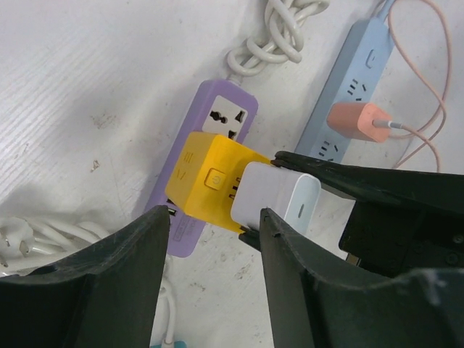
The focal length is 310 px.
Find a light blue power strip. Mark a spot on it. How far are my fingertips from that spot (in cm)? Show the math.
Where the fingertips would meet: at (213, 213), depth ≈ 14.9 cm
Light blue power strip: at (365, 51), depth ≈ 32.1 cm
Forward = object depth − fingertip depth = 32.1 − 14.9 = 17.2 cm
Right of the fingertips ≈ 15.1 cm
Down from the fingertips ≈ -14.7 cm
Straight-line distance = √(forward² + right² + down²) = √(17.2² + 15.1² + (-14.7)²) = 27.2 cm
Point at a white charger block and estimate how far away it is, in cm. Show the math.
Position in the image: (278, 188)
Opposite edges: (237, 191), (314, 209)
Span in pixels = √((314 − 237)² + (209 − 191)²) = 79 px
Real span ≈ 4.8 cm
Depth = focal length × real span / span in pixels = 310 × 4.8 / 79 = 18.8 cm
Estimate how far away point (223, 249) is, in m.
0.335
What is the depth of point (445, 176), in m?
0.158
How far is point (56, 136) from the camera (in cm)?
25.0
